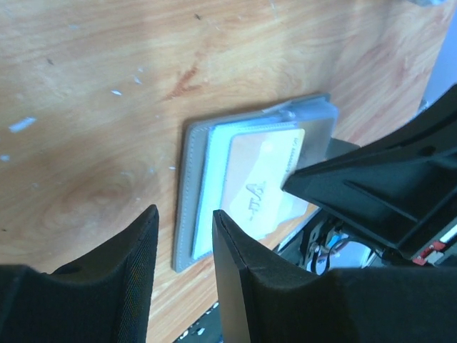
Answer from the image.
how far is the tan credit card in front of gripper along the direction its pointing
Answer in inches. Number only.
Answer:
2.1
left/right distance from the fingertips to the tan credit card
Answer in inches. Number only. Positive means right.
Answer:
1.9
